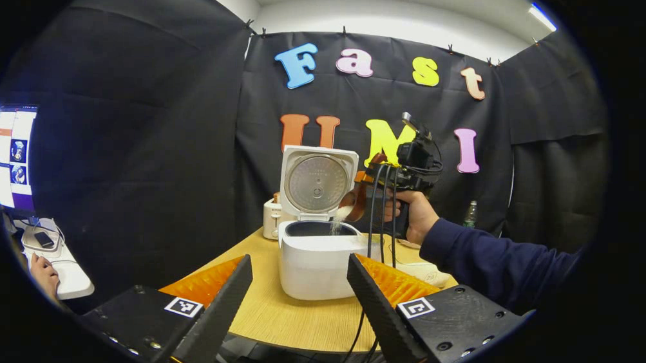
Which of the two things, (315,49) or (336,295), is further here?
(315,49)

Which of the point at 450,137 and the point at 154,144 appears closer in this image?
the point at 154,144

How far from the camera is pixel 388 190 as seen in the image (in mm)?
354

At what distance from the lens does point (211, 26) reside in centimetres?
64.0

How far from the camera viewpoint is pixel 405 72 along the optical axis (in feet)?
3.402

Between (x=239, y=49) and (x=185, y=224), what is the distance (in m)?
1.133

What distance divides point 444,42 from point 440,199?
4.280 feet

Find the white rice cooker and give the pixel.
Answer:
(319, 259)

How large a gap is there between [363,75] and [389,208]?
3.466ft

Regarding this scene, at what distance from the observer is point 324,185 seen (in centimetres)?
62.3

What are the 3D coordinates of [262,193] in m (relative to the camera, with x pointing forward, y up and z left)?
(1.101, -0.078, 0.334)

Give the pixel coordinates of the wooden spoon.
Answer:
(355, 204)

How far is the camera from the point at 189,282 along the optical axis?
89 millimetres

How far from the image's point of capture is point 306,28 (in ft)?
3.394

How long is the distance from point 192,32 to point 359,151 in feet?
3.781

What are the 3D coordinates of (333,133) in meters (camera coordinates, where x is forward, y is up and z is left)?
(1.105, 0.300, -0.063)

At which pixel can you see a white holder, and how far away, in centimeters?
(270,218), 73.3 centimeters

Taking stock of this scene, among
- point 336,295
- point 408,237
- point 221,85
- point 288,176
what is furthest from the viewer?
point 221,85

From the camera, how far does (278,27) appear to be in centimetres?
103.0

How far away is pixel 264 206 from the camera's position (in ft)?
2.466

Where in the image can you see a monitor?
(9, 159)

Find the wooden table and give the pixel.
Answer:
[296, 320]
